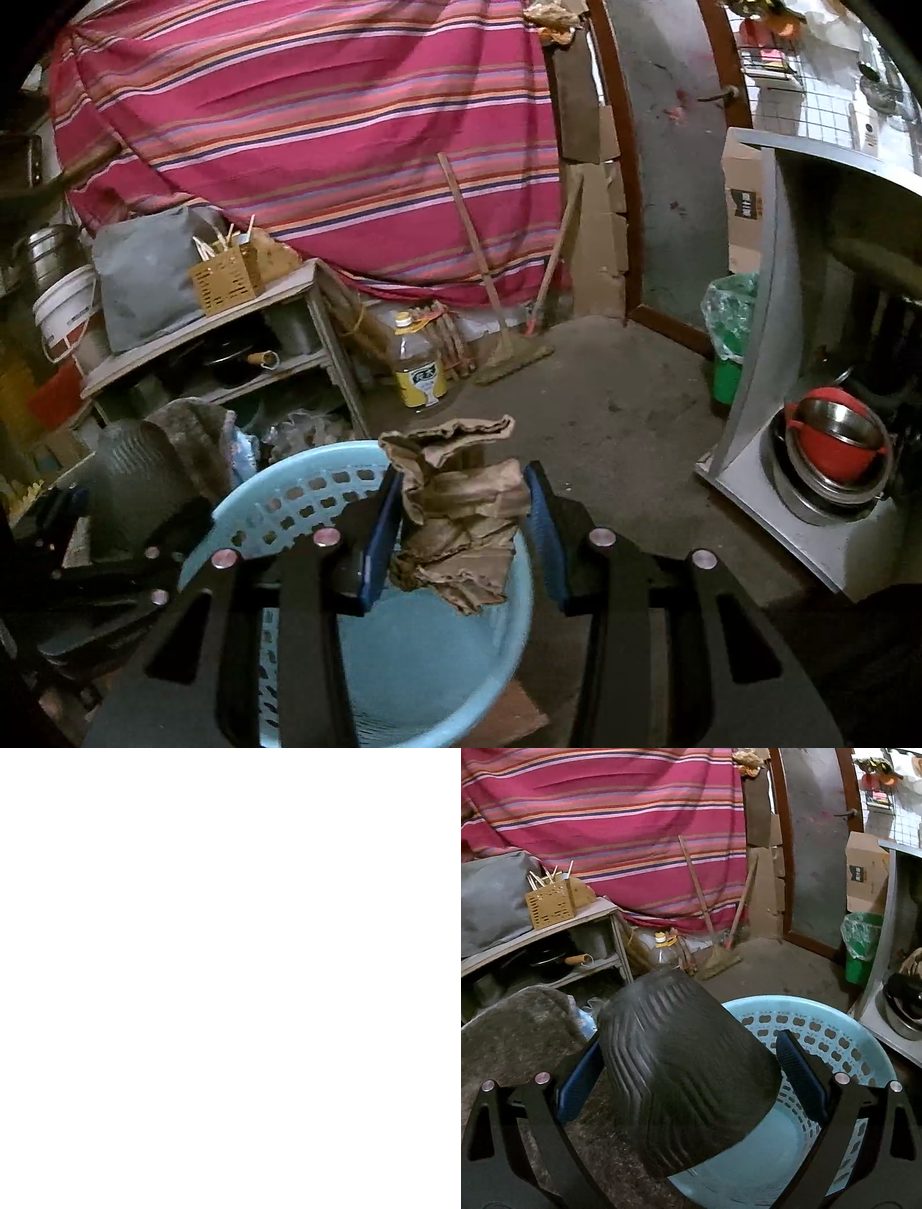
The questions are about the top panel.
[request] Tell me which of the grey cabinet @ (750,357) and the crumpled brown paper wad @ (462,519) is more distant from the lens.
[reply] The grey cabinet
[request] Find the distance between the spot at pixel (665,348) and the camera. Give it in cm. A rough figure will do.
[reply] 124 cm
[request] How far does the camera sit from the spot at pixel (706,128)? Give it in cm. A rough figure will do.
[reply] 71 cm
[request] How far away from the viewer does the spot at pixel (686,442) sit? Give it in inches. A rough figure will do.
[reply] 33 in
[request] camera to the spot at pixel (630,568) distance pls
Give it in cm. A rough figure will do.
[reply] 6 cm
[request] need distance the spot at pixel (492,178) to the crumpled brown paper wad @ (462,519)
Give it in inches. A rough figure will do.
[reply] 52 in
